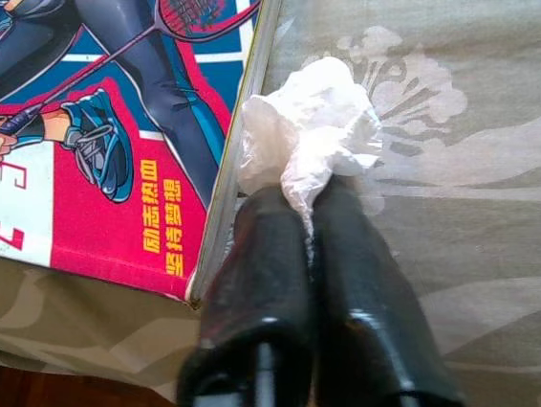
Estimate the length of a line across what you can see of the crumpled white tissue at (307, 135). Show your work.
Physical size ≈ 4.1 cm
Endpoints: (257, 190), (356, 83)
Size in the image = √((356 − 257)² + (190 − 83)²) = 146 px
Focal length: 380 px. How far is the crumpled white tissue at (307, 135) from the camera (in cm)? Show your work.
Depth = focal length × physical size / size in the image = 380 × 4.1 / 146 = 10.7 cm
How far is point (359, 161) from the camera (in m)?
0.101
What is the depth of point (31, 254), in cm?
11.5
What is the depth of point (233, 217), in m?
0.103
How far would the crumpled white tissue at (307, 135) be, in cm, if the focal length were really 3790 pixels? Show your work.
Depth = focal length × physical size / size in the image = 3790 × 4.1 / 146 = 106.4 cm
